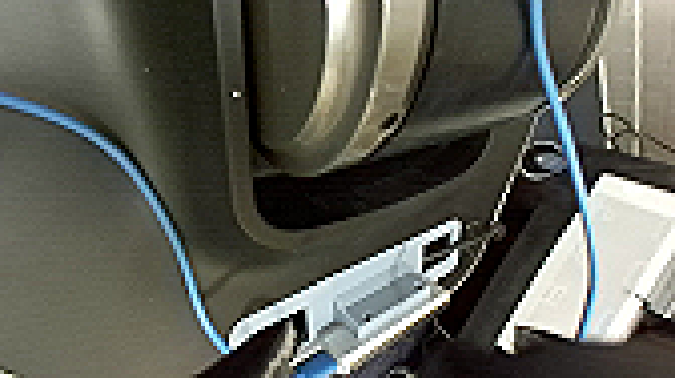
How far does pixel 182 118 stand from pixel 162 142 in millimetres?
14

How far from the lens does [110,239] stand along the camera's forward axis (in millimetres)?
153

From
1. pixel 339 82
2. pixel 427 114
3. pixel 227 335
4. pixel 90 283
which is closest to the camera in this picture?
pixel 339 82

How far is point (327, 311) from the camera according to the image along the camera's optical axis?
24.5 cm

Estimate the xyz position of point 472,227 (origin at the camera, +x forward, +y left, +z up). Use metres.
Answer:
(0.336, -0.130, -0.027)

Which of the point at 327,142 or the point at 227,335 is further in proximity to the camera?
the point at 227,335

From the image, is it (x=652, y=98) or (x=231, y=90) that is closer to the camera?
(x=231, y=90)

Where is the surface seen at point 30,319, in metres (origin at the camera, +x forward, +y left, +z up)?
(0.143, 0.120, -0.048)

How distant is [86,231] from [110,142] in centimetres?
3.9

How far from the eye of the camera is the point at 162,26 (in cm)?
13.5

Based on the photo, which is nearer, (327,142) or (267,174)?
(327,142)

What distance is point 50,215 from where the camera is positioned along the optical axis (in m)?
0.138

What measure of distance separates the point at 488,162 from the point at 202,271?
0.842 feet

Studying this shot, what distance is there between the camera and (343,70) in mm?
105

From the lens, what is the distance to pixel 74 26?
12.8cm

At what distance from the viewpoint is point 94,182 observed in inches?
5.64

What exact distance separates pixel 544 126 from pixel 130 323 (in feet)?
3.863

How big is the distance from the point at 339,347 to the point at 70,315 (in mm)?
146

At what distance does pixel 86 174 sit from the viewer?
0.462ft

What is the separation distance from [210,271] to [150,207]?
4.6 cm

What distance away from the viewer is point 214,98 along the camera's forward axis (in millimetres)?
137

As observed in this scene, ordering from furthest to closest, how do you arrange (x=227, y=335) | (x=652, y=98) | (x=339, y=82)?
(x=652, y=98) > (x=227, y=335) > (x=339, y=82)

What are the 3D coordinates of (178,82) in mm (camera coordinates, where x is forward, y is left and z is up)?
(142, 61, 46)
